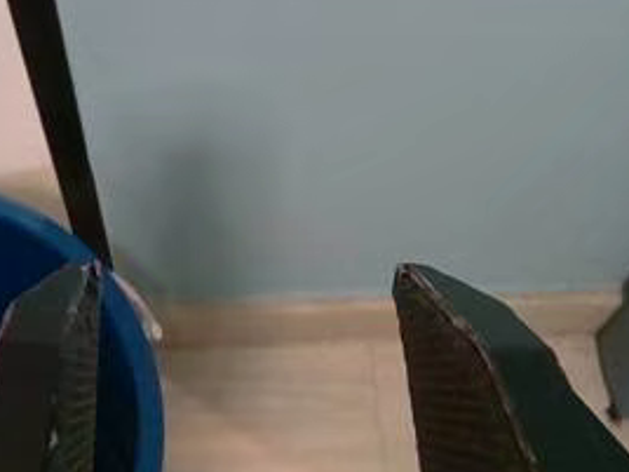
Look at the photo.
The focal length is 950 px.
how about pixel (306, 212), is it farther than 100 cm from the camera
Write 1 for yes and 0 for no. 0
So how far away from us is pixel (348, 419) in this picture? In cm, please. 84.5
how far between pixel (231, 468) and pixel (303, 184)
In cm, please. 29.8
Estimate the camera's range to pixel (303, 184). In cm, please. 64.0
